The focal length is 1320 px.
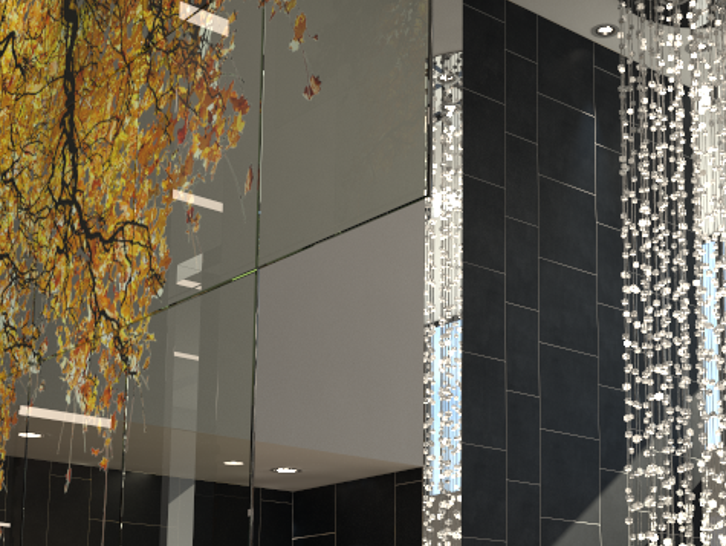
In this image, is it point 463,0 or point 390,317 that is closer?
point 390,317

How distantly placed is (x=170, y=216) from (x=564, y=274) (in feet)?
20.6

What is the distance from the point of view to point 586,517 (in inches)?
324

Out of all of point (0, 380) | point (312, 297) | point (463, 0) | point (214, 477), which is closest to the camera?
point (214, 477)

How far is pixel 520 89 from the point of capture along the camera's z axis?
8.75m

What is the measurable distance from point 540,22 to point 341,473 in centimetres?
335

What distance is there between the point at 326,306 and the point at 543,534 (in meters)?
2.03

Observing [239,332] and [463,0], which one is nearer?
[239,332]

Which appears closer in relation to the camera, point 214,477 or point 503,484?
point 214,477

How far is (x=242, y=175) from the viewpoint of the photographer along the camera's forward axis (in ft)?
7.86

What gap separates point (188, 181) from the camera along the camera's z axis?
8.36ft

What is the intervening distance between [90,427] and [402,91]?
1.05 meters

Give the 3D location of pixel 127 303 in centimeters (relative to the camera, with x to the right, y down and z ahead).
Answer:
(-46, 7, 266)

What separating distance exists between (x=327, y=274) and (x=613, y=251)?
248 centimetres

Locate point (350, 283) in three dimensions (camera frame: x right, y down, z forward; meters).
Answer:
(-0.07, 0.07, 7.48)

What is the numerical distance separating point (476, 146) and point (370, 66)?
6283 mm

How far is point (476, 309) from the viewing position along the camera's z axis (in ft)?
26.4

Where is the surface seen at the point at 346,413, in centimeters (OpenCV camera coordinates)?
(-9, 77, 724)

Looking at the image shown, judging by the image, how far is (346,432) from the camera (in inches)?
284

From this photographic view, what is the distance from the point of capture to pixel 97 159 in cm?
289

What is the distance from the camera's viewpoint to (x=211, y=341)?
237 cm

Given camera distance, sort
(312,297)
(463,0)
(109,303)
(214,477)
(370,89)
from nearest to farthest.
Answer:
1. (370,89)
2. (214,477)
3. (109,303)
4. (312,297)
5. (463,0)

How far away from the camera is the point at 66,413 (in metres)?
2.79
